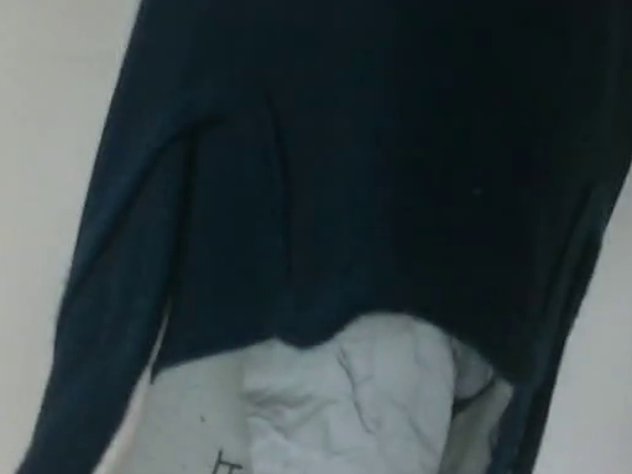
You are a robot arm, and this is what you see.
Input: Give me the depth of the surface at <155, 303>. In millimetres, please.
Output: The camera is 170 millimetres from the surface at <155, 303>.
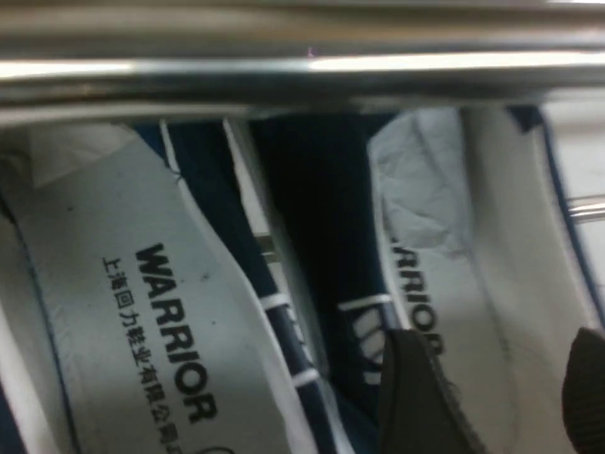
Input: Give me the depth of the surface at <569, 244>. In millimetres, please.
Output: The camera is 155 millimetres from the surface at <569, 244>.
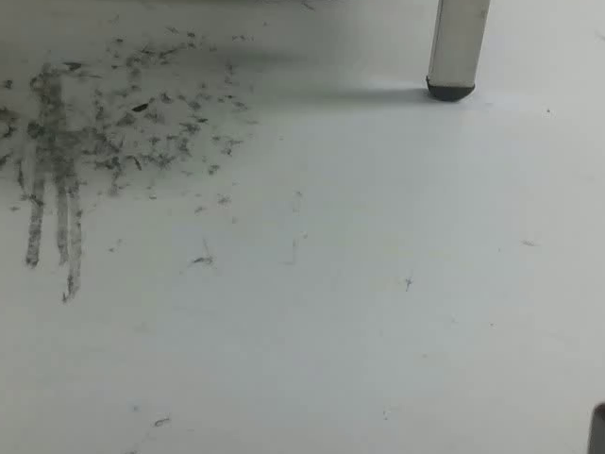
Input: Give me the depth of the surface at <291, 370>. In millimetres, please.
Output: The camera is 291 millimetres from the surface at <291, 370>.
